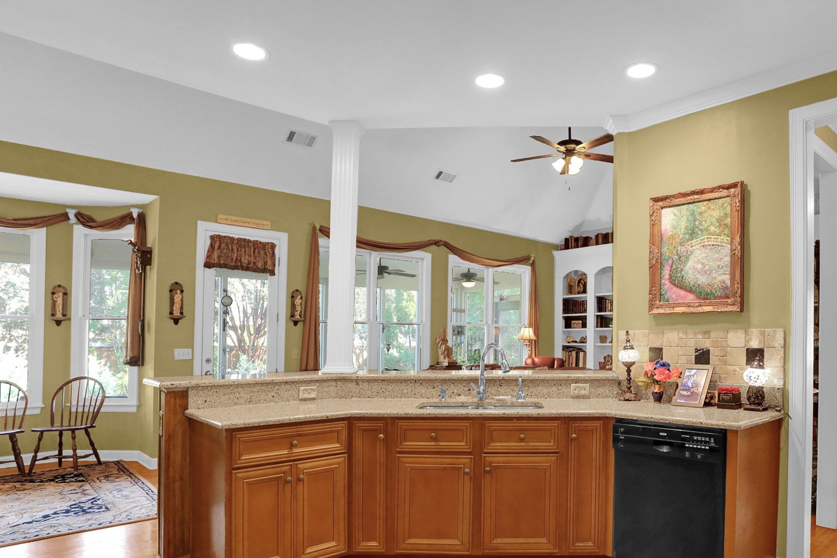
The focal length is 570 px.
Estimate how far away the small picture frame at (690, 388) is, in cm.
353.3
